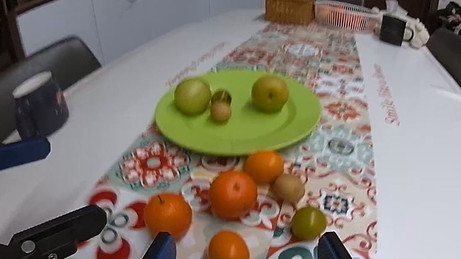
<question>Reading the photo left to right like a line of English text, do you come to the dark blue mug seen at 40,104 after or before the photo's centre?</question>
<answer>before</answer>
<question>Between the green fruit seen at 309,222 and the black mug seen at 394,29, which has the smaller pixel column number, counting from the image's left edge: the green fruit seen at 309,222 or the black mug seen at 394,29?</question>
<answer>the green fruit</answer>
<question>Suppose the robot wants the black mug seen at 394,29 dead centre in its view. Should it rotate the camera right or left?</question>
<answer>right</answer>
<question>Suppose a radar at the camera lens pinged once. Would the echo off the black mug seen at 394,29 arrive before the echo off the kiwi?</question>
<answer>no</answer>
